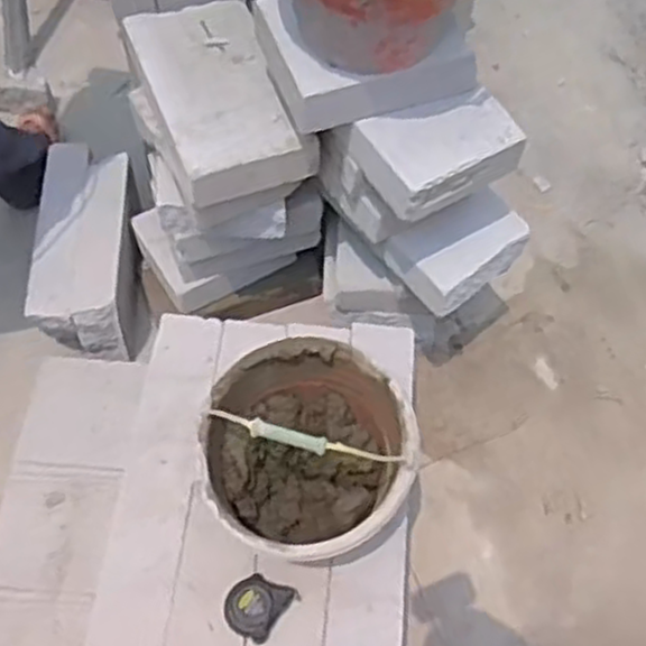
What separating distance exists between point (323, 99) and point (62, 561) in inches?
30.80

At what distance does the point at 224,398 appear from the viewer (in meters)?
1.07

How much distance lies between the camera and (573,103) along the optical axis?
1.84 m

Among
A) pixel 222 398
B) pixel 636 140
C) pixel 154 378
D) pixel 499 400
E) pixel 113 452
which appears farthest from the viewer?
pixel 636 140

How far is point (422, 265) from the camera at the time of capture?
4.245ft

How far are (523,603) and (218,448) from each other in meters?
0.62

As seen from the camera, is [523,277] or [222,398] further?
[523,277]

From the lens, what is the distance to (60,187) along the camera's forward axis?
1.51 m

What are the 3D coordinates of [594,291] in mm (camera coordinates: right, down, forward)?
(520, -61, 1645)

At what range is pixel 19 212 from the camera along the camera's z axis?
5.276ft

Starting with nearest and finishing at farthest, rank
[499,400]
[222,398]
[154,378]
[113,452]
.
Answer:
[222,398], [154,378], [113,452], [499,400]

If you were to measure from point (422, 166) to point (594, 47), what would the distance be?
3.312 ft

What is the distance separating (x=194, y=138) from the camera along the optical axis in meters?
1.19

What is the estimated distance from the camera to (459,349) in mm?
1594

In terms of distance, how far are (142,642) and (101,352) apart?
1.863 feet

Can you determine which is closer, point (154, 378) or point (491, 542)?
point (154, 378)

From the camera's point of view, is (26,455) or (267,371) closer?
(267,371)

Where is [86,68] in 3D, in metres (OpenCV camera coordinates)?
(-0.511, -0.550, 1.875)

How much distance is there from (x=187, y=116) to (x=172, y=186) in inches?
5.33

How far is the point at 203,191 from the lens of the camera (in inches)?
46.64

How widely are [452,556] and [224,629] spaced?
0.46m

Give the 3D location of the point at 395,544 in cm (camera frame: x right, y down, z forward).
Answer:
(9.4, 28.8, 112.7)

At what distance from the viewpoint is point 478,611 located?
4.500ft
